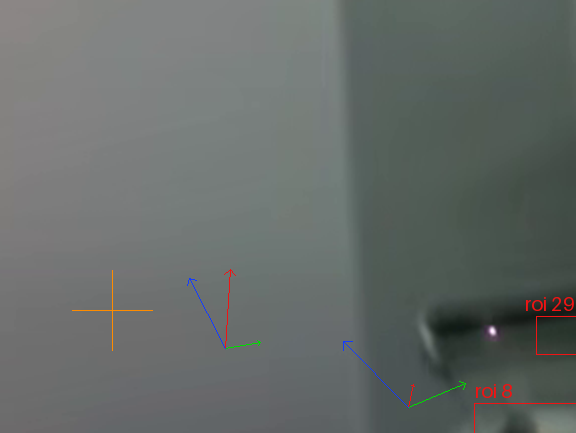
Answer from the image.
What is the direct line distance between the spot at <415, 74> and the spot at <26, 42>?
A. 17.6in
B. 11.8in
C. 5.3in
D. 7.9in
B

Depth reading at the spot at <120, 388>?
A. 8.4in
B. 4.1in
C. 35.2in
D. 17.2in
C

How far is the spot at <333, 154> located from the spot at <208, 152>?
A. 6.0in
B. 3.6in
B

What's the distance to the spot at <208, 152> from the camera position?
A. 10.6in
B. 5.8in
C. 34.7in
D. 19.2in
C

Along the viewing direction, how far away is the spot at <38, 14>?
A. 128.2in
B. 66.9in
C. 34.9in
C

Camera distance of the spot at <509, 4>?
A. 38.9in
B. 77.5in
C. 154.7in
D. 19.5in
A

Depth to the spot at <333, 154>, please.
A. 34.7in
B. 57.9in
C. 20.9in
A

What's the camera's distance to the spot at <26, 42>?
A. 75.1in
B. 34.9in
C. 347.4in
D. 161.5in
B

